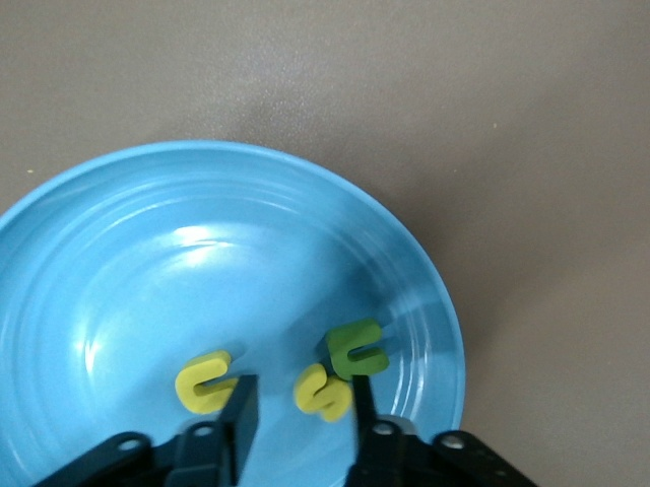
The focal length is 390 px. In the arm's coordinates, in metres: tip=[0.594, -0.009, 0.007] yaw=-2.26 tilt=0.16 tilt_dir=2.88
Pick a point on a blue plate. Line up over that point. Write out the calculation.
Blue plate: at (158, 256)
Where the gripper would land: (303, 391)
Error right in the picture ~ -0.057 m
Error up in the picture ~ 0.059 m
Picture right, in the arm's axes = (cos(yaw), sin(yaw)) = (cos(-2.26), sin(-2.26)) = (-0.636, -0.772)
Picture up, in the arm's axes = (-sin(yaw), cos(yaw)) = (0.772, -0.636)
Move = error right * picture right + error up * picture up = -0.057 * (-0.636, -0.772) + 0.059 * (0.772, -0.636) = (0.082, 0.006) m
Target = tip + move = (0.594, -0.009) + (0.082, 0.006) = (0.676, -0.003) m
Length of the move = sqrt(0.082**2 + 0.006**2) = 0.082 m
Lined up to begin with (within 0.02 m)? 0.082 >= 0.02, so no
